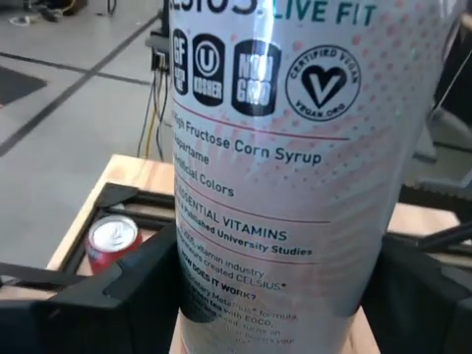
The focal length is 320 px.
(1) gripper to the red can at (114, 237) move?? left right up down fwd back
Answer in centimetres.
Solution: 15.8 cm left, 13.6 cm down, 23.2 cm forward
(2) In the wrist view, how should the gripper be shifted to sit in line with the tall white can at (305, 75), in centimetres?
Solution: 0.1 cm right, 5.4 cm up
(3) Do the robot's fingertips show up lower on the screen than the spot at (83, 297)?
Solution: no
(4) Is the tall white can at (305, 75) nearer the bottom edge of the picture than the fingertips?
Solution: no
